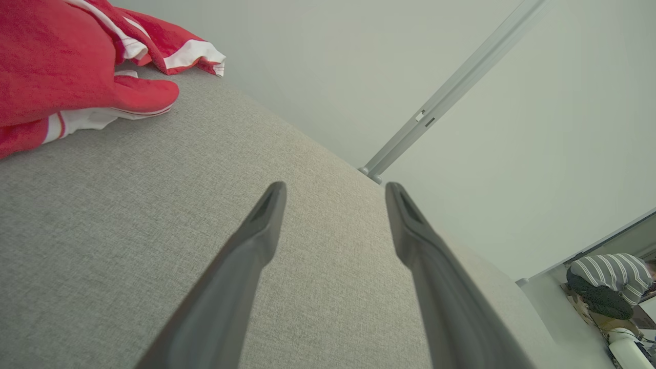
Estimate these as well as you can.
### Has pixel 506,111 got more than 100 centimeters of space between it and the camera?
no

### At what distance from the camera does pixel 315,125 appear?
70.8 centimeters

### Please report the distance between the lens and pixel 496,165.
75.4 centimeters

